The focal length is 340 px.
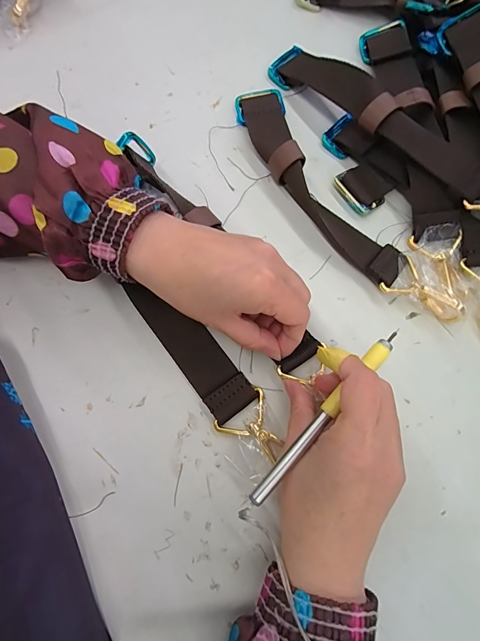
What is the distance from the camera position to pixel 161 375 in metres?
0.255

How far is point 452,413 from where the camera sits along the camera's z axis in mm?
253

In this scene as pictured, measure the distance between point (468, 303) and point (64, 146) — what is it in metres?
0.308

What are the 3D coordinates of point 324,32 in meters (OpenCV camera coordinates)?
(0.086, -0.292, 0.344)

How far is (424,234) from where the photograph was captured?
0.277 metres

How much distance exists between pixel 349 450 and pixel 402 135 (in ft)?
0.822

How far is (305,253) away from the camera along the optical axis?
28.5cm

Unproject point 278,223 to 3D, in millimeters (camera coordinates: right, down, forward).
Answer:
(33, -83, 292)

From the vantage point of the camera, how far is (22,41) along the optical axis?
33.4 cm

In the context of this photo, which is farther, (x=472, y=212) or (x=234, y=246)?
(x=472, y=212)

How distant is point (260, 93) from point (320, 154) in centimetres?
8.5

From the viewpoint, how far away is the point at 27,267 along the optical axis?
0.278 metres

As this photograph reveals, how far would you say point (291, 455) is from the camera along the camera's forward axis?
200 millimetres

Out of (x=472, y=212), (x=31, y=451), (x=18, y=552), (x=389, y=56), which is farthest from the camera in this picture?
(x=389, y=56)

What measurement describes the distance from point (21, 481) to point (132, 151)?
24.1 cm

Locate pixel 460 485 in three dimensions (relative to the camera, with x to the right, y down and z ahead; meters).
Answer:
(0.155, 0.116, 0.238)

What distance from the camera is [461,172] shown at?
272 mm

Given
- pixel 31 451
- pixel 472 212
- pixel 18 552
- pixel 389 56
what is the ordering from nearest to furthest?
1. pixel 18 552
2. pixel 31 451
3. pixel 472 212
4. pixel 389 56

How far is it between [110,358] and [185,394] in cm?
6.4

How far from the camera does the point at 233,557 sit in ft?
0.730

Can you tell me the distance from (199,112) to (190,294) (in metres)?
0.215

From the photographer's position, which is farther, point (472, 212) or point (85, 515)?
point (472, 212)
